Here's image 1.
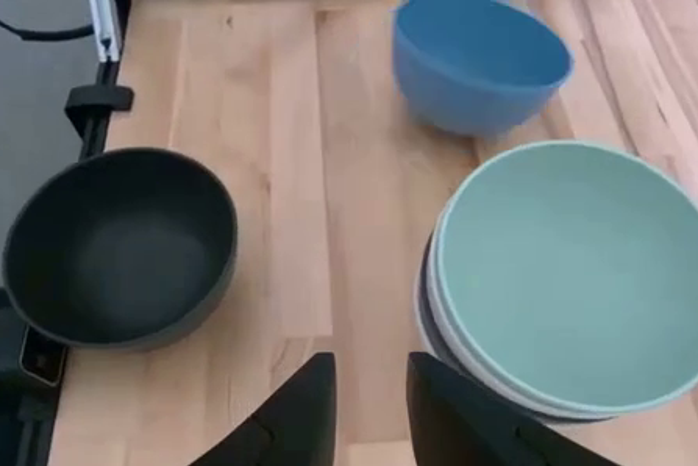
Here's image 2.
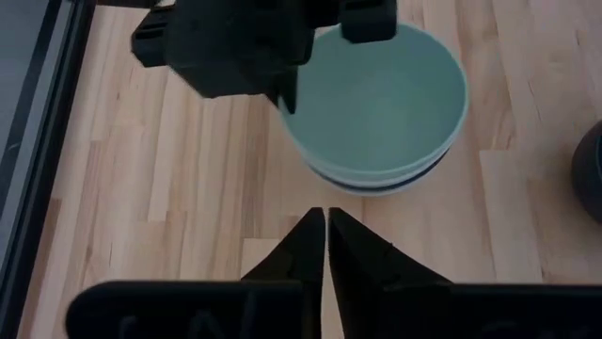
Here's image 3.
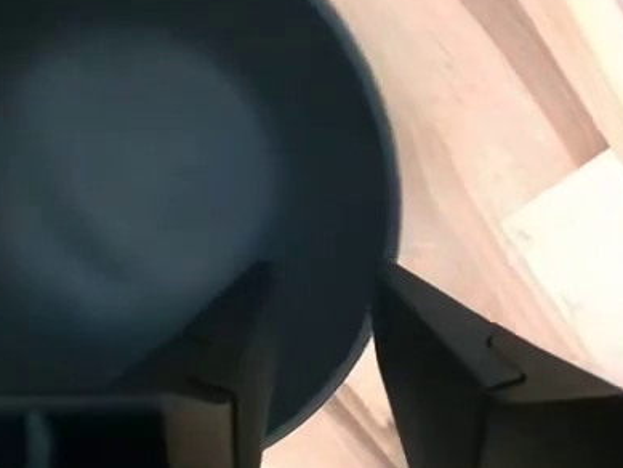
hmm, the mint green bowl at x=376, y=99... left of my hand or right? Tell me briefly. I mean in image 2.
With the gripper as reference, the mint green bowl at x=376, y=99 sits to the right.
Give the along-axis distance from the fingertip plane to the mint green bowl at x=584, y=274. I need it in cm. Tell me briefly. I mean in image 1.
The axial distance from the jaws to the mint green bowl at x=584, y=274 is 18.9 centimeters.
